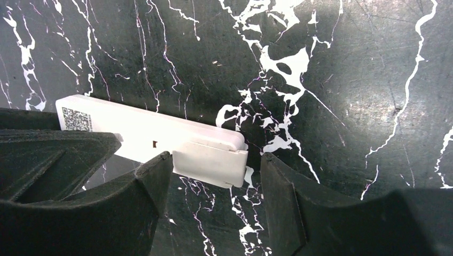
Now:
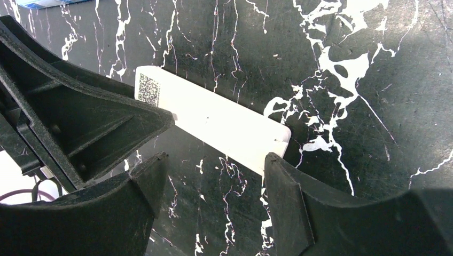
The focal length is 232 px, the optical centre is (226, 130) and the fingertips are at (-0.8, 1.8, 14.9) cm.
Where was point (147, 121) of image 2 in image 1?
[86, 152]
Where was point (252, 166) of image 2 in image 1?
[214, 180]
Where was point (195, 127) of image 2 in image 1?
[141, 152]
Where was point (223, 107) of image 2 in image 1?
[170, 125]
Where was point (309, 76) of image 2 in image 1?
[254, 78]
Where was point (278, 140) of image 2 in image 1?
[233, 150]
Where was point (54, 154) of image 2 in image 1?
out of view
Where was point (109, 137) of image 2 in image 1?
[39, 185]
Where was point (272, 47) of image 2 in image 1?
[209, 54]
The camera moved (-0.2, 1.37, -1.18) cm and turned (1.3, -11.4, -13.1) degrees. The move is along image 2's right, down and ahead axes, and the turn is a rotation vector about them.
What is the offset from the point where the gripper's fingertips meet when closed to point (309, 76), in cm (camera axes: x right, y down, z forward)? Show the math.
Same point in image 1: (254, 78)
Lens distortion: small
Corrected for the turn = (254, 78) rotated by (-1.3, 11.4, 13.1) degrees = (313, 94)
Shift in y = 94 - 76 = 18 px
Pixels from centre = 94 - 130 = -36 px
Depth = (focal length * move down - pixels from centre * move ahead) / shift = (232 * 1.37 - (-36) * (-1.18)) / 18 = (317.84 - 42.48) / 18 = 275.36 / 18 = 15.3 cm
Right of the camera = (x - centre x) * depth / focal length = (309 - 226) * 15.3 / 232 = 5.5 cm
Down from the camera = (y - centre y) * depth / focal length = (76 - 130) * 15.3 / 232 = -3.6 cm
From the fingertips = (right, down, depth) - fingertips = (5.5, -3.6, 15.3) - (-0.8, 1.8, 14.9) = (6.3, -5.4, 0.4) cm
If I closed now, would that point be between the fingertips? no
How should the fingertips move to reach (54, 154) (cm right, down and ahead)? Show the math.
Same point in image 1: out of view, so can't triangulate
Estimated depth ~ 13.0 cm
Right of the camera ~ -9.8 cm
Down from the camera ~ 1.4 cm
From the fingertips = (right, down, depth) - fingertips = (-9.8, 1.4, 13.0) - (-0.8, 1.8, 14.9) = (-9.0, -0.4, -1.9) cm
If I closed now, would that point be between the fingertips? no
